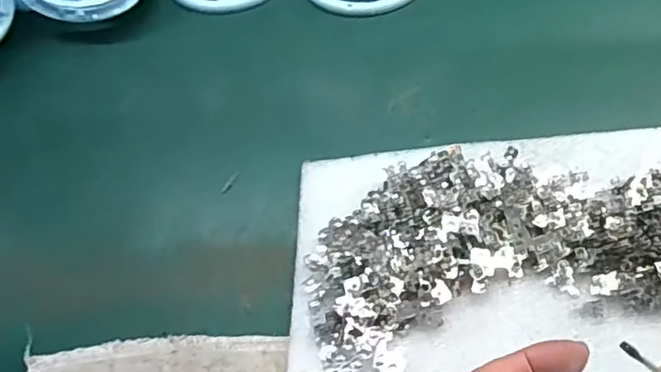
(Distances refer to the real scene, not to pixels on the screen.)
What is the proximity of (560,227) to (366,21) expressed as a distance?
0.21 meters

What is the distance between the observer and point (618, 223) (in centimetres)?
31.8

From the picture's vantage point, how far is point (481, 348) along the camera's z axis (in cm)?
31.4

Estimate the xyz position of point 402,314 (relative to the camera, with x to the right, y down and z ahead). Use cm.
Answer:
(3.9, 6.7, 32.1)

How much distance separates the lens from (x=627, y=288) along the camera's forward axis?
304 mm

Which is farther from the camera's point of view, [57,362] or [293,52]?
[293,52]

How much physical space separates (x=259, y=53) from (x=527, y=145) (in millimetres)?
200

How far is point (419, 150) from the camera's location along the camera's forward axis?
1.215 ft

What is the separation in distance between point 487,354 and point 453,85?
0.598 ft

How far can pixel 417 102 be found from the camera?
1.333 feet

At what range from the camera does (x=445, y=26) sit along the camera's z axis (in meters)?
0.43

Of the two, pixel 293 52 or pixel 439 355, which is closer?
pixel 439 355

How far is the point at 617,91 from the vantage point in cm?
39.5

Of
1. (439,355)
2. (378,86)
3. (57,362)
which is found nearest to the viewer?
(439,355)

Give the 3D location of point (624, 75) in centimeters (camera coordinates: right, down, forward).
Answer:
(20.1, -7.6, 39.7)

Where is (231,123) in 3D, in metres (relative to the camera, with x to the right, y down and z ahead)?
(-0.061, -0.041, 0.426)

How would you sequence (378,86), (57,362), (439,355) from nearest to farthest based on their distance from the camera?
(439,355)
(57,362)
(378,86)

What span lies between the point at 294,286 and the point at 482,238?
107mm

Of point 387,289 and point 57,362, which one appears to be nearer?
point 387,289

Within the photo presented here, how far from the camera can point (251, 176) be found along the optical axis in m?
0.40

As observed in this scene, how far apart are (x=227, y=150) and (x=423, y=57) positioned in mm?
144

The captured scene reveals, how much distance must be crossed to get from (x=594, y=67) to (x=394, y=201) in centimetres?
17.8

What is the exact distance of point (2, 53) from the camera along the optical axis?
505 millimetres
